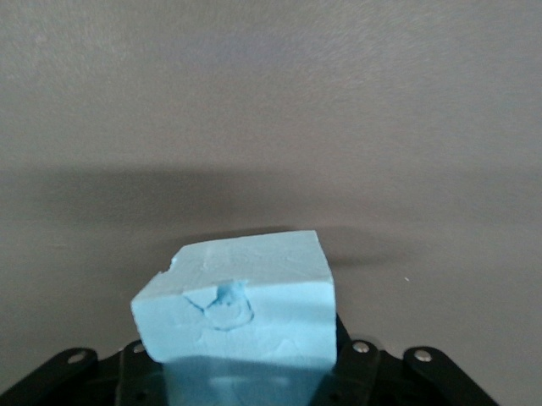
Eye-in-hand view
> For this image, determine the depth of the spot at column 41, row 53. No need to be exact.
Approximately 16 cm.
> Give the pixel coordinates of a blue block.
column 240, row 296
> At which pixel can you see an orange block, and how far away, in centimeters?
This image doesn't seem to have an orange block in it.
